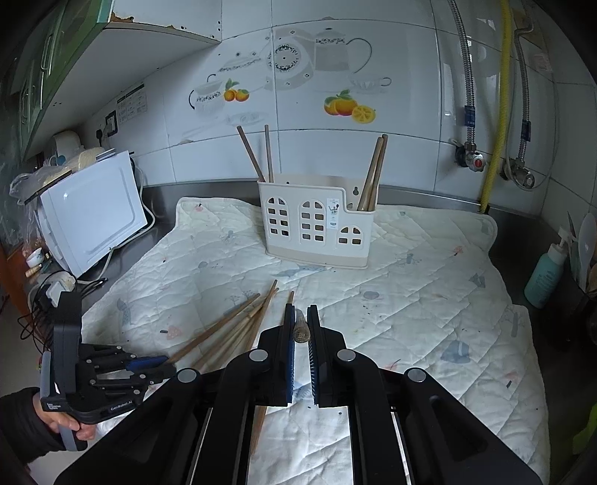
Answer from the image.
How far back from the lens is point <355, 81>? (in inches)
13.1
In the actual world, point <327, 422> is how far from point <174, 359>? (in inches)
7.9
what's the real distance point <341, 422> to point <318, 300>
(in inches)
7.2
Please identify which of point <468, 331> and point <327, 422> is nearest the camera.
point <327, 422>
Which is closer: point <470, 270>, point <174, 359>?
point <174, 359>
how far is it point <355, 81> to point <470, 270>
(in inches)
16.7
